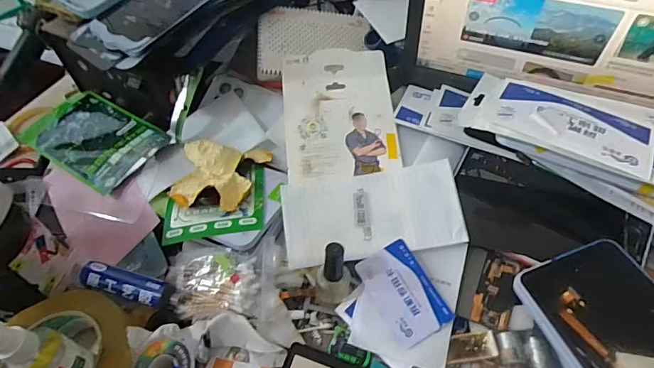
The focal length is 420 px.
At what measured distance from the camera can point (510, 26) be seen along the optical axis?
16.02 inches

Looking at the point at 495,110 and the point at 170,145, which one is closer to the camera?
the point at 495,110

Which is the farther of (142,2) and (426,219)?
(142,2)

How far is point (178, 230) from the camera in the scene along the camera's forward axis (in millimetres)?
406

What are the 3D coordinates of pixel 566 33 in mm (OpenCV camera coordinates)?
(221, -139, 390)

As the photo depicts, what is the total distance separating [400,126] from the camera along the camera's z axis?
1.490 feet

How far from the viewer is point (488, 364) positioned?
14.50 inches

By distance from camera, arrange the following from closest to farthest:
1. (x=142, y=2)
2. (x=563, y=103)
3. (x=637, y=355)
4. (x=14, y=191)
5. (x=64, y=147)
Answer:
(x=637, y=355) < (x=14, y=191) < (x=563, y=103) < (x=142, y=2) < (x=64, y=147)

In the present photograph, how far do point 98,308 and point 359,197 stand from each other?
0.862 feet

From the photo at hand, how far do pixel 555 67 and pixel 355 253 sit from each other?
0.27 metres

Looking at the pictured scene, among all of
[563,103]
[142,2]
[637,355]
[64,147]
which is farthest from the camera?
[64,147]

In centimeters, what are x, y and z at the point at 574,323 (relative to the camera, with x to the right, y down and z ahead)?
(19.7, 11.1, 33.5)

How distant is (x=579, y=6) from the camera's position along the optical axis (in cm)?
36.8

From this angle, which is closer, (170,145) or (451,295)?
(451,295)

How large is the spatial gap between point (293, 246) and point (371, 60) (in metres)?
0.23

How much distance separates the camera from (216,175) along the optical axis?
444mm

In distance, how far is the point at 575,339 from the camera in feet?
1.07

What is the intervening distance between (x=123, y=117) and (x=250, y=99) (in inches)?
6.45

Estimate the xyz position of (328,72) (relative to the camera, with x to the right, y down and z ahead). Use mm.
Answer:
(1, -128, 482)

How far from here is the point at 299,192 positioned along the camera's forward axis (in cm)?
42.6

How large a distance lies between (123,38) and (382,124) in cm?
28.1

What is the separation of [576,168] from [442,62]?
7.10 inches

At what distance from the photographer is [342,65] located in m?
0.49
